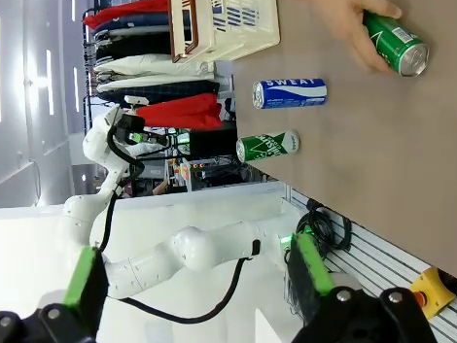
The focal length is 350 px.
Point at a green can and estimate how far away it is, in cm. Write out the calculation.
Position in the image: (251, 148)
Edge pixels: (236, 151), (298, 140)
Span in the image = sqrt((298 - 236)**2 + (151 - 140)**2) = 63 px
Actual span ~ 14.0 cm
Distance from the camera = focal length * actual span / span in the image = 350 * 14.0 / 63 = 77.8 cm
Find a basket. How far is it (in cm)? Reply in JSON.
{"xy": [223, 18], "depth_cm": 75.2}
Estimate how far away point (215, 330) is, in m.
2.08
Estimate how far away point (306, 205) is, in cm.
96.2
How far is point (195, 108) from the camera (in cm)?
206.1
